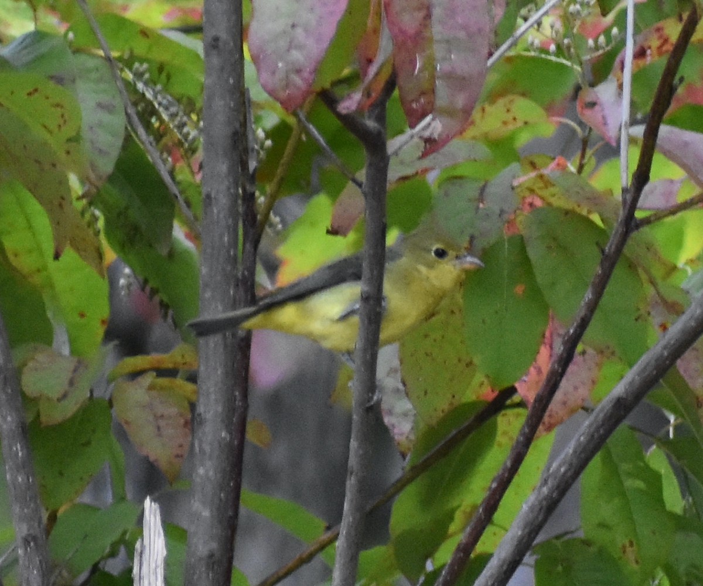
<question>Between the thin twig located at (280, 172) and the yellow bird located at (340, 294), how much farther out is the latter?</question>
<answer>approx. 9 in</answer>
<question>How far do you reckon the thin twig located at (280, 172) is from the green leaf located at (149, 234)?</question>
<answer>approx. 3 in</answer>
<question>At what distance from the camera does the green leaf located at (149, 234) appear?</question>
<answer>approx. 27 in</answer>
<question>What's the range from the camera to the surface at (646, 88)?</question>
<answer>approx. 28 in</answer>
